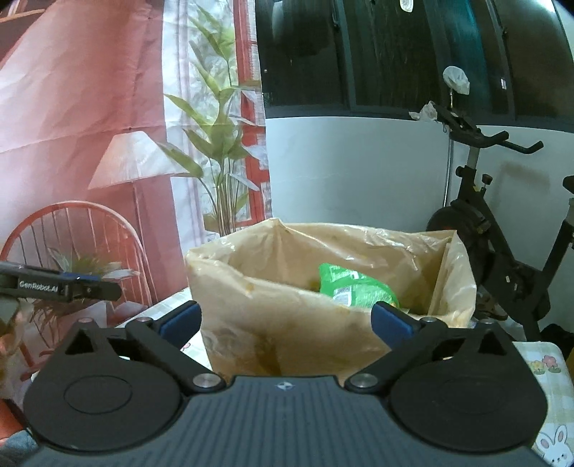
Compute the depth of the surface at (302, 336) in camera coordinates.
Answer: ~21.2cm
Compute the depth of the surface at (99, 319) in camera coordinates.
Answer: ~50.8cm
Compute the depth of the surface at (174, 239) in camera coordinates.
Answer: ~66.5cm
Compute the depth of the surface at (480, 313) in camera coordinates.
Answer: ~105.2cm
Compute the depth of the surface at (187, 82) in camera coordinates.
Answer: ~60.0cm
